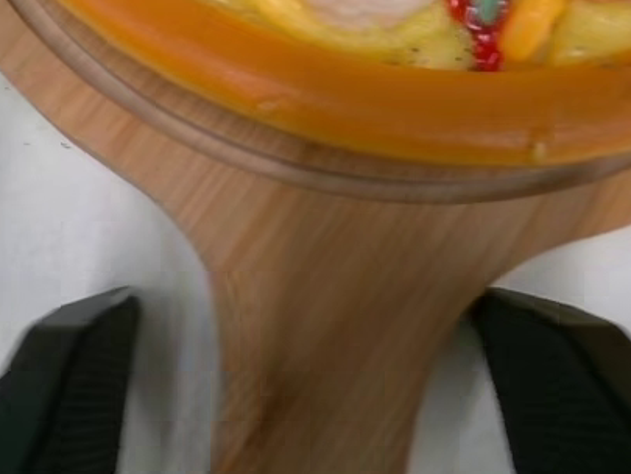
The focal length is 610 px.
Prompt: Estimate the distance from the camera to the surface at (11, 399).
Response: ~2.5 inches

Prompt: Estimate the distance from the camera to the surface at (398, 318).
Response: ~3.8 inches

Prompt: Estimate the distance from the camera to the surface at (351, 176).
Response: ~3.9 inches

Prompt: Estimate the distance from the camera to the surface at (408, 77).
Response: ~3.4 inches

Prompt: Estimate the distance from the camera to the surface at (64, 166).
Response: ~4.3 inches

Prompt: Estimate the distance from the camera to the surface at (189, 282).
Response: ~4.1 inches

Prompt: Quick one: depth of the surface at (178, 353)?
Response: ~4.0 inches

Prompt: Give the 3D distance separating the surface at (64, 166) and the surface at (189, 282).
Response: ~1.3 inches

